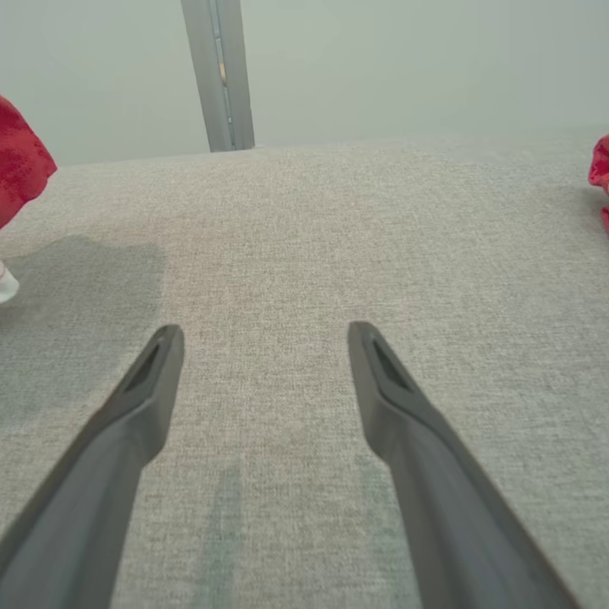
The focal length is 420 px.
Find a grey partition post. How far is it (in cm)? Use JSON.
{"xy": [211, 57], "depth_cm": 58.9}
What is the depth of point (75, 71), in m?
0.598
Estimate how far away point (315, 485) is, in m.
0.139
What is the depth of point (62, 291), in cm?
22.3
